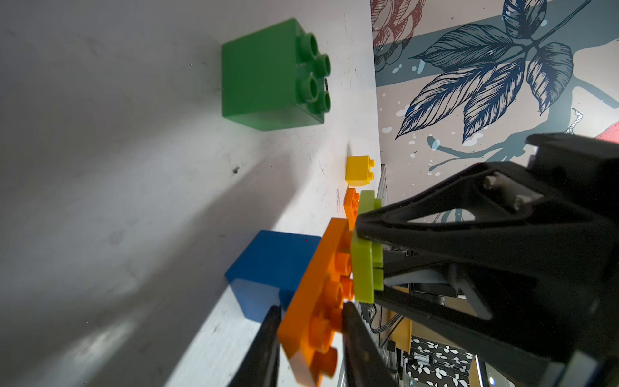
Which way is the green brick seen at (x=276, y=67) from the hand, and how far along each of the hand's axes? Measure in centimeters.

Left 1cm; up 9cm; forward 4cm.

